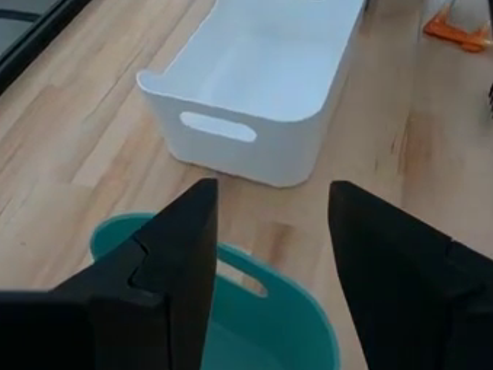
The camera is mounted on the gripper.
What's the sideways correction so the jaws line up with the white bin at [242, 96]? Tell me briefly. Approximately 0.007 metres left.
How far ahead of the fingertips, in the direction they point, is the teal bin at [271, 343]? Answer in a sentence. It's 0.109 metres.
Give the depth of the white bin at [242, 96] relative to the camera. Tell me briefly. Approximately 0.434 metres.
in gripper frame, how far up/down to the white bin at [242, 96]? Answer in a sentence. It's 0.069 metres down in the gripper's frame.
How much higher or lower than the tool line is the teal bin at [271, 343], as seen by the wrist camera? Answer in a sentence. I'd say 0.149 metres down.
